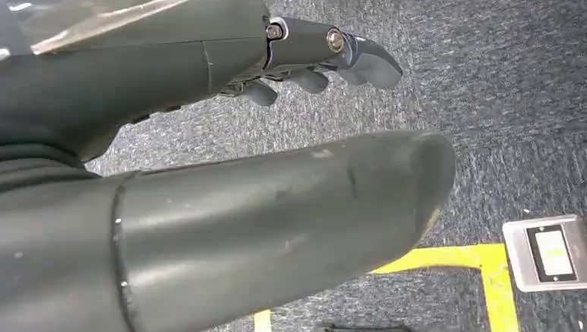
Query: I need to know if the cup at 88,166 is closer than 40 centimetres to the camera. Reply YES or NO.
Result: No cup visible.
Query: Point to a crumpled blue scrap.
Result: Not found.
